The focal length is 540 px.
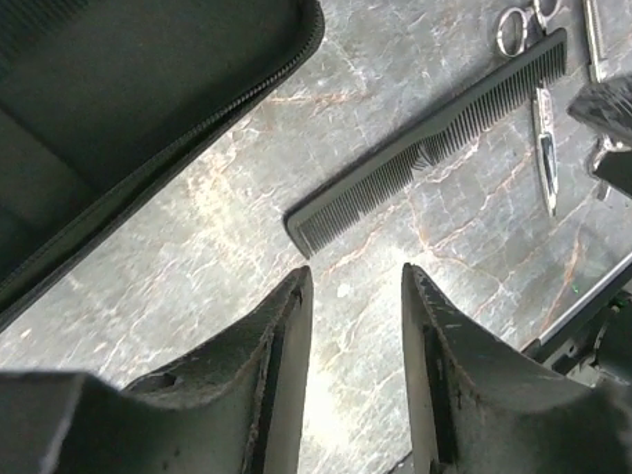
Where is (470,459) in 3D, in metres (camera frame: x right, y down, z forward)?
(0.016, 0.023, 0.057)

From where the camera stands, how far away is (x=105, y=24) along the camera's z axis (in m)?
0.17

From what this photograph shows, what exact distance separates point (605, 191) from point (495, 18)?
0.582ft

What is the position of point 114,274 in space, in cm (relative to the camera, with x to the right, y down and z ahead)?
(-7.4, 1.4, 20.8)

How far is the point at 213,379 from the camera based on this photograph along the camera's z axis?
7.8cm

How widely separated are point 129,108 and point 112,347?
96mm

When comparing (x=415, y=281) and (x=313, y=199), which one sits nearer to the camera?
(x=415, y=281)

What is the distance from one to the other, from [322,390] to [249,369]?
0.22 metres

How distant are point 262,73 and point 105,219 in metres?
0.07

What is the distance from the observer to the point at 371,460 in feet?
1.11

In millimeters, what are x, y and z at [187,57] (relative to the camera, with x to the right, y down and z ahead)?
(-41, -58, 176)

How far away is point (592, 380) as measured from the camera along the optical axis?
437 millimetres

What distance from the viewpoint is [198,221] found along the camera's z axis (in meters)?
0.22

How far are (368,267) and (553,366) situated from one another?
8.54 inches

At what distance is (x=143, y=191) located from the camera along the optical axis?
0.18 meters

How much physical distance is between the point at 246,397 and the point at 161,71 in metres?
0.13

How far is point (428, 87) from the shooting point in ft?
0.83

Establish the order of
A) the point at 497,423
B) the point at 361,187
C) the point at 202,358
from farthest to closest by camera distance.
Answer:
the point at 361,187 > the point at 202,358 > the point at 497,423

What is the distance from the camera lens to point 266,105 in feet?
0.70

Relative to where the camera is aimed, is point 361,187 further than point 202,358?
Yes

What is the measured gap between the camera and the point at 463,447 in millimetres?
61

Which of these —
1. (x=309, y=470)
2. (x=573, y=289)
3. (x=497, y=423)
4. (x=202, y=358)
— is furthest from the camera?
(x=573, y=289)

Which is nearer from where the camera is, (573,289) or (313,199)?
(313,199)
